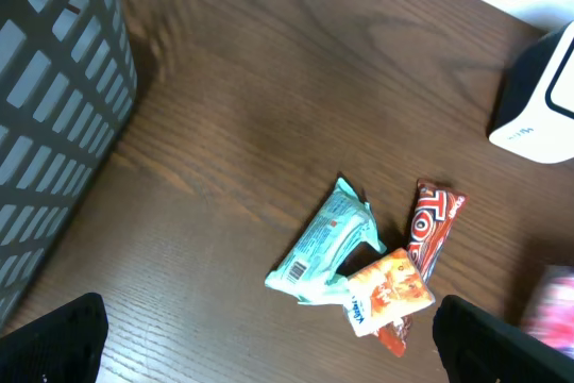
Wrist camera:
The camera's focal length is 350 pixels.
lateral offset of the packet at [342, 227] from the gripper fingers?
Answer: right 2.7 inches
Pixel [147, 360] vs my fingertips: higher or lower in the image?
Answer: lower
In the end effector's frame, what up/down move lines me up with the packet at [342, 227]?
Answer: down 3.7 inches
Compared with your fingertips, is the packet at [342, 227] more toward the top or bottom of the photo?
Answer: top
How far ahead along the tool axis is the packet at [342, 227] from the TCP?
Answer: 7.8 inches
